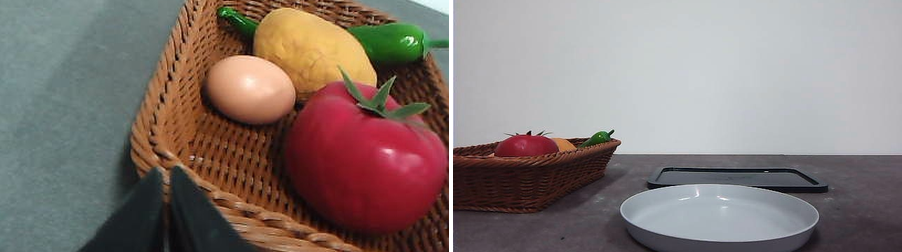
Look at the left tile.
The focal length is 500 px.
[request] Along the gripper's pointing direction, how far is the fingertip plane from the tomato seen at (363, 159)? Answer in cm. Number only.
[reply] 11
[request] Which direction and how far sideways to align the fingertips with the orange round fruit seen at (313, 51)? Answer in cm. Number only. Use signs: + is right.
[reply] +10
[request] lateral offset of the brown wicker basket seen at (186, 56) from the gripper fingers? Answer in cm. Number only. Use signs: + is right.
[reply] +1
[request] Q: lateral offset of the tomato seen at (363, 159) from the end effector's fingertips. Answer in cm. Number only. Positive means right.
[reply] +10
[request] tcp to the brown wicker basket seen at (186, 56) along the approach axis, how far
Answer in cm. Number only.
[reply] 16
